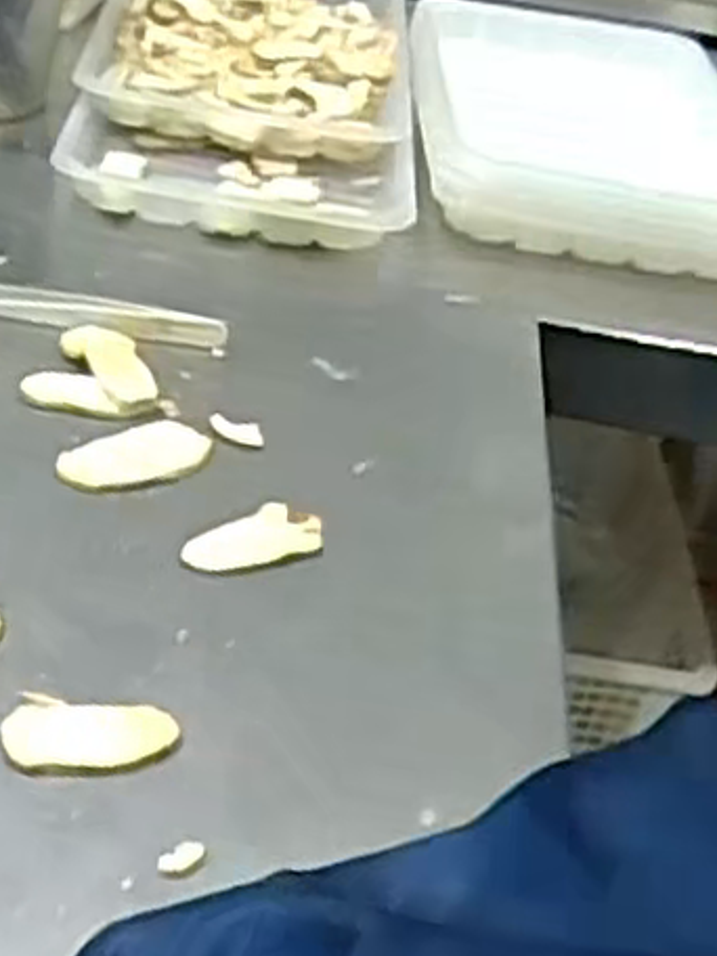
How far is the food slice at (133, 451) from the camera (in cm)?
48.7
